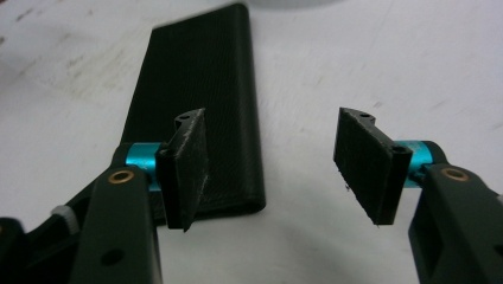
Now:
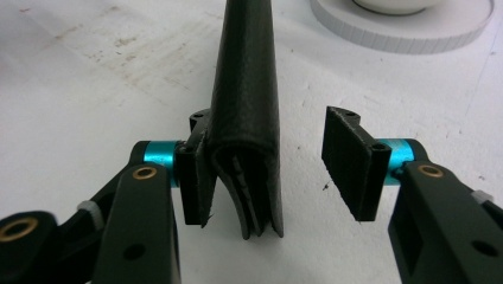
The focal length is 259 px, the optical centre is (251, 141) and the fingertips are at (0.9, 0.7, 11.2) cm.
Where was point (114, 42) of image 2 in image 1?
[65, 64]
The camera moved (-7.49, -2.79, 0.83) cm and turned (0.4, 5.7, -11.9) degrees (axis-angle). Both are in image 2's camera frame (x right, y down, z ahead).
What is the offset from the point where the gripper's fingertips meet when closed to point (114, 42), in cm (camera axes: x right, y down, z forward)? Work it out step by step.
Match in image 1: (65, 64)
Lens distortion: small
Corrected for the turn = (65, 64) rotated by (-0.4, -5.7, 11.9) degrees = (46, 18)
Disparity in x = 46 - 114 = -68 px
Pixels from centre = 46 - 251 = -205 px
Depth = (focal length * move right - pixels from centre * move ahead) / disparity = (259 * (-7.49) - (-205) * 0.83) / (-68) = (-1939.91 - (-170.15)) / (-68) = -1769.76 / (-68) = 26.0 cm
Right of the camera ~ -13.9 cm
Down from the camera ~ -10.1 cm
From the fingertips = (right, down, depth) - fingertips = (-13.9, -10.1, 26.0) - (0.9, 0.7, 11.2) = (-14.8, -10.8, 14.8) cm
Between the fingers? no
